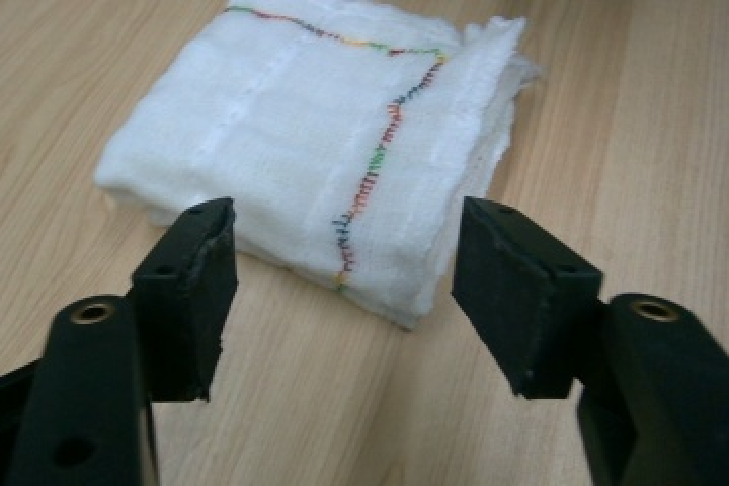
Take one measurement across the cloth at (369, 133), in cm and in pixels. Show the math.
Physical size ≈ 13.4 cm
Endpoints: (181, 55), (487, 183)
Size in the image = sqrt((487 - 181)^2 + (183 - 55)^2) = 332 px
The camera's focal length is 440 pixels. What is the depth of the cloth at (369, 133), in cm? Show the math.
Distance from the camera = focal length * physical size / size in the image = 440 * 13.4 / 332 = 17.8 cm
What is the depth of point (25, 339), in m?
0.177
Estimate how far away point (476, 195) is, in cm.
16.7
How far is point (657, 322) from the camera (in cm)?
6.8
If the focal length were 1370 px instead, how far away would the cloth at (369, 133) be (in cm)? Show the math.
Distance from the camera = focal length * physical size / size in the image = 1370 * 13.4 / 332 = 55.3 cm
